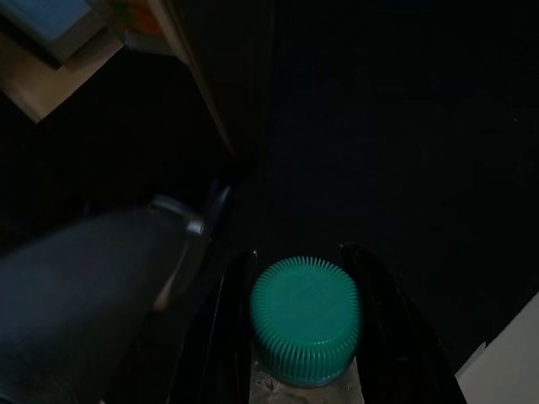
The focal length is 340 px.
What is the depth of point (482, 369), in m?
0.597
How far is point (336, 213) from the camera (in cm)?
65.0
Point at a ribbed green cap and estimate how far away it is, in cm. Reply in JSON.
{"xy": [306, 307], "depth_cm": 7.7}
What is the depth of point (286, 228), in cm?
64.7
